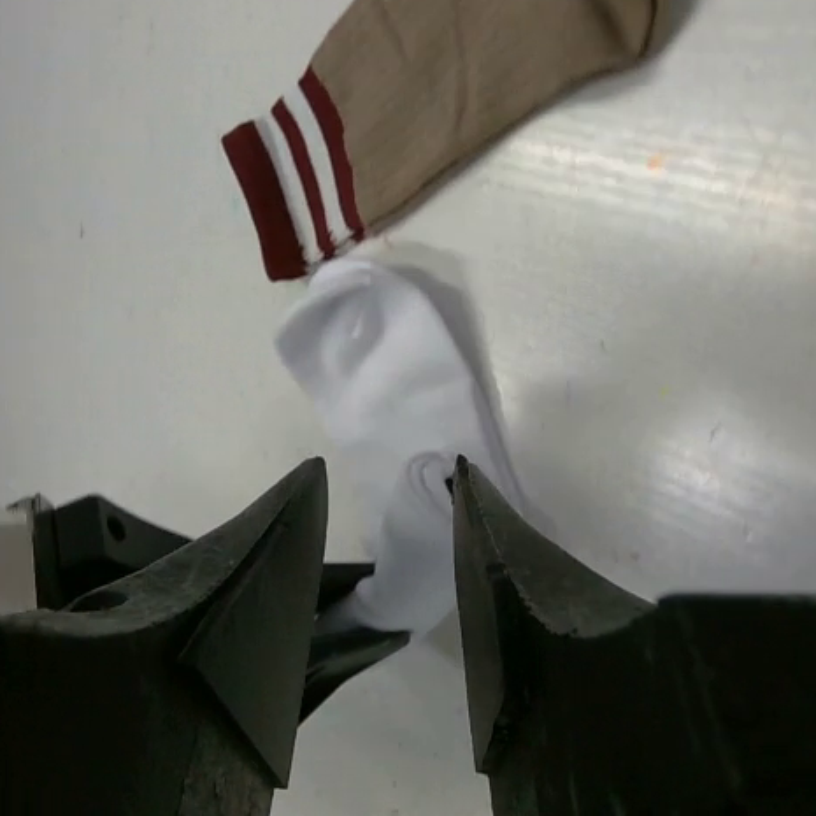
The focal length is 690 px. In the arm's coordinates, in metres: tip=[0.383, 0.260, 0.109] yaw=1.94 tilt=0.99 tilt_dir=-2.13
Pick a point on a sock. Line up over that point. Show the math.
Sock: pixel (365, 343)
Where the gripper would land: (603, 419)
Error right in the image ≈ -0.105 m
Error up in the image ≈ 0.020 m
Image right, in the arm's axes = (cos(yaw), sin(yaw)) = (cos(1.94), sin(1.94)) = (-0.361, 0.933)
Image up, in the arm's axes = (-sin(yaw), cos(yaw)) = (-0.933, -0.361)
Move = error right × image right + error up × image up = -0.105 × (-0.361, 0.933) + 0.020 × (-0.933, -0.361) = (0.019, -0.105) m
New position = tip + move = (0.383, 0.260) + (0.019, -0.105) = (0.402, 0.155) m
Distance to move = √(0.019² + (-0.105)²) = 0.107 m
Already lined up (within 0.02 m)? 0.107 ≥ 0.02, so no
